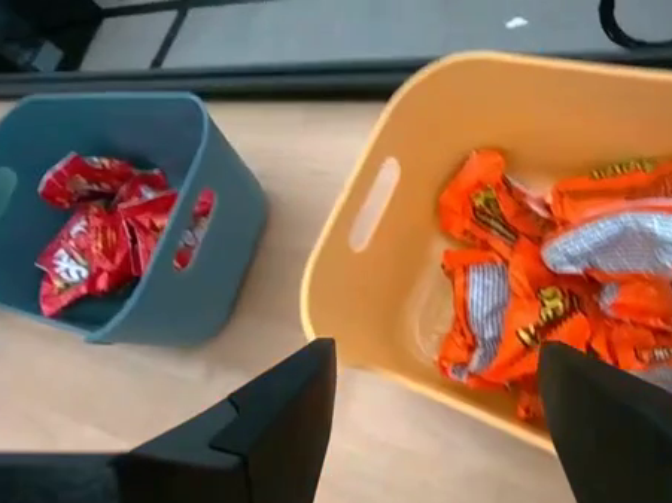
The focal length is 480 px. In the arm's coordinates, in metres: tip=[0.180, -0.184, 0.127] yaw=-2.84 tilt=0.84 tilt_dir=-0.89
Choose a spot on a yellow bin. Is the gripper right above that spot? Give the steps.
Yellow bin: pixel (575, 113)
Where the gripper would land: (522, 412)
Error right in the picture: about 0.041 m
Error up in the picture: about 0.116 m
Picture right, in the arm's axes = (cos(yaw), sin(yaw)) = (cos(-2.84), sin(-2.84)) = (-0.955, -0.297)
Picture up, in the arm's axes = (-sin(yaw), cos(yaw)) = (0.297, -0.955)
Move = error right * picture right + error up * picture up = 0.041 * (-0.955, -0.297) + 0.116 * (0.297, -0.955) = (-0.005, -0.123) m
Goal = tip + move = (0.180, -0.184) + (-0.005, -0.123) = (0.175, -0.307) m
Length of the move = sqrt((-0.005)^2 + (-0.123)^2) = 0.123 m
Lined up (within 0.02 m)? 0.123 >= 0.02, so no
